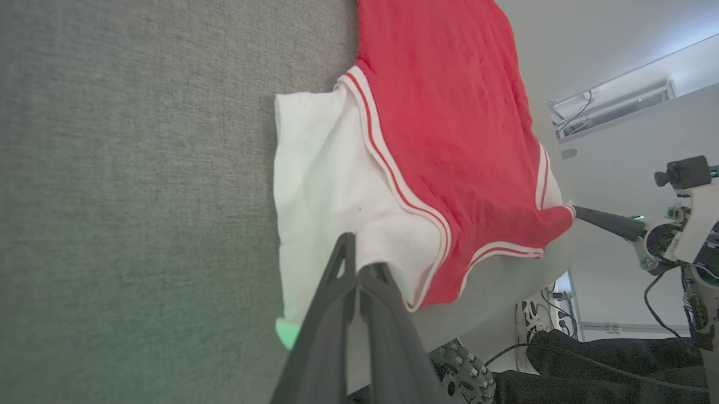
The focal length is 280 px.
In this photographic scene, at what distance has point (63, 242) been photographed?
0.10 meters

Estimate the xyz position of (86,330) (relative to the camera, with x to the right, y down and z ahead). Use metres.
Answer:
(-0.103, 0.048, 0.102)

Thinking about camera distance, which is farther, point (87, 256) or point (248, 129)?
point (248, 129)

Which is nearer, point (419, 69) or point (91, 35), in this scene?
point (91, 35)

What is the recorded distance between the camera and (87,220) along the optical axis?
10.4 centimetres

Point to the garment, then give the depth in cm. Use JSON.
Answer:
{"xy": [453, 122], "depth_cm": 24.1}

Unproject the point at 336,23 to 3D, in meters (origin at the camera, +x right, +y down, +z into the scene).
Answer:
(-0.016, -0.126, 0.194)

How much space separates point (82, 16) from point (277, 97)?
8.6 cm

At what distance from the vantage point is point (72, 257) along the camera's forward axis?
101 mm

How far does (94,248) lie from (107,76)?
0.07m

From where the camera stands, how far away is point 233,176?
0.455ft

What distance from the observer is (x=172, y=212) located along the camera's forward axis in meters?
0.12

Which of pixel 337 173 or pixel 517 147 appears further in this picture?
pixel 517 147

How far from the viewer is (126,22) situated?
11.8cm

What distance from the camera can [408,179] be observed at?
185 mm

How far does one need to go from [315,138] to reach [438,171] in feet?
0.33

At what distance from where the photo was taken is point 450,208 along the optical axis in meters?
0.21
